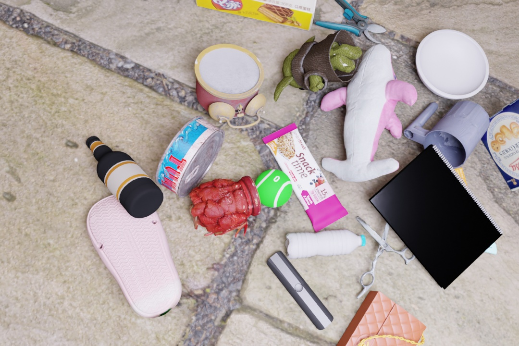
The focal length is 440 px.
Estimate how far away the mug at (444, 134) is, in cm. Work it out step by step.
Endpoints: (424, 109), (478, 143)
Physical size ~ 11.8 cm
Apparent size = sqrt((478 - 424)**2 + (143 - 109)**2) = 64 px
Depth = focal length * physical size / apparent size = 440 * 11.8 / 64 = 81.1 cm
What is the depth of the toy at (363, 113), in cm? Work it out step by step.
Endpoints: (383, 44), (346, 181)
Physical size ~ 25.8 cm
Apparent size = sqrt((383 - 346)**2 + (181 - 44)**2) = 142 px
Depth = focal length * physical size / apparent size = 440 * 25.8 / 142 = 79.9 cm
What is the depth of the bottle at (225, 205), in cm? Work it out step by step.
Endpoints: (190, 208), (260, 208)
Physical size ~ 11.6 cm
Apparent size = 260 - 190 = 70 px
Depth = focal length * physical size / apparent size = 440 * 11.6 / 70 = 72.9 cm
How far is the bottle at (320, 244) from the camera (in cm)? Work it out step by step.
Endpoints: (285, 246), (365, 240)
Physical size ~ 13.8 cm
Apparent size = sqrt((365 - 285)**2 + (246 - 240)**2) = 80 px
Depth = focal length * physical size / apparent size = 440 * 13.8 / 80 = 75.9 cm
